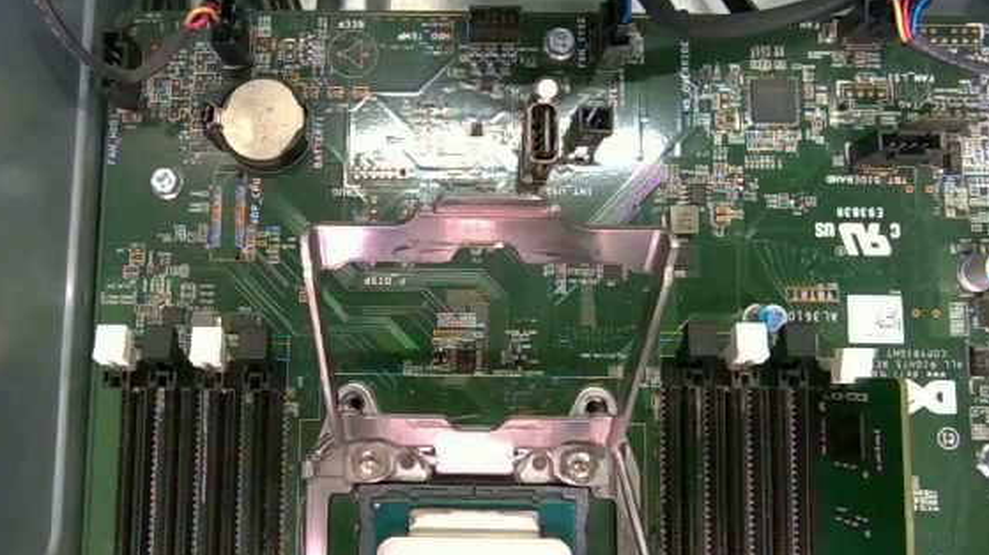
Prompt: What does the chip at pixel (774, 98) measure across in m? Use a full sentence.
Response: The width of the chip at pixel (774, 98) is 0.012 m.

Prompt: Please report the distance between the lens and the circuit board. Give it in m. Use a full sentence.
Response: The distance from the camera to the circuit board is 0.168 m.

